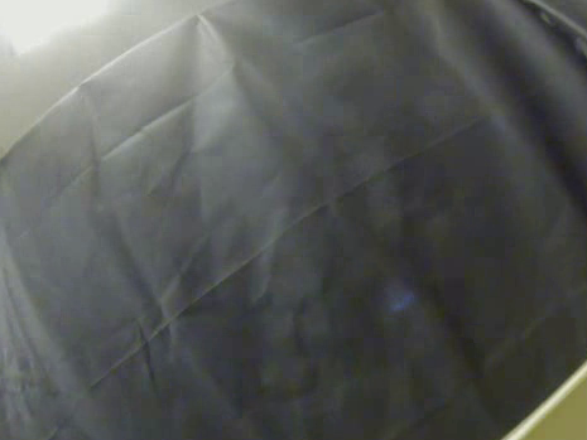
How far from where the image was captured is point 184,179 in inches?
28.23

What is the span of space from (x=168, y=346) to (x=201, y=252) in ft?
0.567

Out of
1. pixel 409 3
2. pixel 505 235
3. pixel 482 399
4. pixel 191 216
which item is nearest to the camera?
pixel 482 399

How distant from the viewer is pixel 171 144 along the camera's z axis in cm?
74.9

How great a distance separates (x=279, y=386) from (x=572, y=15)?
1047 mm

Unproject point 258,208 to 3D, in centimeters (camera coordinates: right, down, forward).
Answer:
(-5.8, -2.2, 67.4)

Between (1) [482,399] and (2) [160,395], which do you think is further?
(2) [160,395]

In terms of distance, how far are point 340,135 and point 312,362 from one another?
421 mm

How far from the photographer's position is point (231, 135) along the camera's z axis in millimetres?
731

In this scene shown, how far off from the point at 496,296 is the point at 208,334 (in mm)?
459

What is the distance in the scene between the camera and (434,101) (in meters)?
0.715

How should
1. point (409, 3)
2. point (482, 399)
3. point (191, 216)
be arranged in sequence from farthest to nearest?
1. point (409, 3)
2. point (191, 216)
3. point (482, 399)

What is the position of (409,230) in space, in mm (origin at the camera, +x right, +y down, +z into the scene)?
(180, 18, 629)

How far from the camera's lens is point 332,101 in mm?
734

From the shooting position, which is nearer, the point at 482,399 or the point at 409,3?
the point at 482,399

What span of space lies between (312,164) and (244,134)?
148 mm

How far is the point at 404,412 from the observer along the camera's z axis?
529 millimetres

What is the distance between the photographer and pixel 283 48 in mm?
801

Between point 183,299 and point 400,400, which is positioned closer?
point 400,400

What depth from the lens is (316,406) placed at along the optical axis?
1.819ft

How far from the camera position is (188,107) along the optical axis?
774 mm

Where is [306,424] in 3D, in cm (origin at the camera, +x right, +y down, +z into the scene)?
(-0.6, 33.3, 54.7)

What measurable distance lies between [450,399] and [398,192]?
15.05 inches
